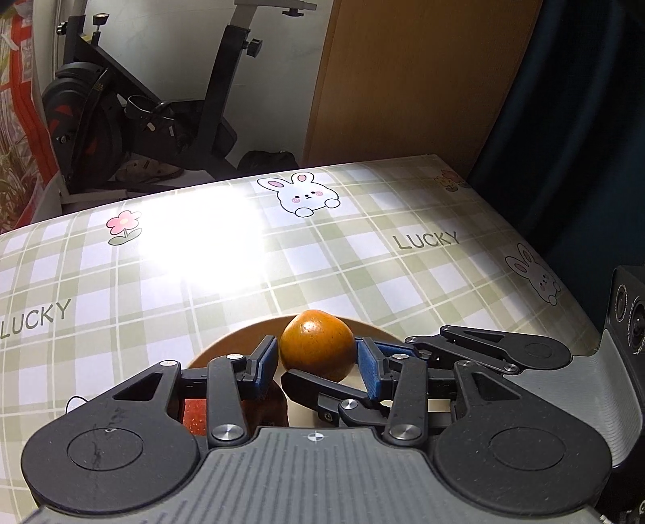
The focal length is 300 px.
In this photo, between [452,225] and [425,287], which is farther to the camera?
[452,225]

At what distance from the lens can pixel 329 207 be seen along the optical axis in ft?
1.075

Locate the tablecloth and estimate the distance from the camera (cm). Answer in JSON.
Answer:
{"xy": [323, 262], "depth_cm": 27.5}

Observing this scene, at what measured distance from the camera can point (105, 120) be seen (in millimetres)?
708

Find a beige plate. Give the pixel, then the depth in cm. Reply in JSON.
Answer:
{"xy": [238, 337], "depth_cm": 18.5}

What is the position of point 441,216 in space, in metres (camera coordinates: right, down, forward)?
(0.159, -0.072, 0.358)

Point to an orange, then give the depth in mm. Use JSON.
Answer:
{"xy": [317, 343], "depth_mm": 147}

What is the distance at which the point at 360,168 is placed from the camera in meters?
0.405

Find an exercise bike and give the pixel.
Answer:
[121,121]

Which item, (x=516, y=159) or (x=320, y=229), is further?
(x=516, y=159)

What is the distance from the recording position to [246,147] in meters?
1.122

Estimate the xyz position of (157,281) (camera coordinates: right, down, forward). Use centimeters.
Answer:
(-13.5, 0.7, 23.1)

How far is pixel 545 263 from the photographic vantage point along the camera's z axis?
35.7 cm

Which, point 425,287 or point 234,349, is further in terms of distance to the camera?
point 425,287

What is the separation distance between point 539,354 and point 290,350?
14.0 cm

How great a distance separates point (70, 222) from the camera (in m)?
0.255

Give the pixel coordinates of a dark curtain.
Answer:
[572,121]

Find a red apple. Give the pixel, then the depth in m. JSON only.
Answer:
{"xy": [194, 419], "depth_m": 0.115}

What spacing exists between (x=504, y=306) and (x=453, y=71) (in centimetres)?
36.7

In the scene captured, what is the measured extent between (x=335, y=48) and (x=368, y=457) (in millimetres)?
485

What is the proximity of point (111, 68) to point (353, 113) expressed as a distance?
2.563 feet

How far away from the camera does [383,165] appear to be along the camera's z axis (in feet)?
1.393

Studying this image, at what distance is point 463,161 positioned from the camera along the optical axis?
1.620ft
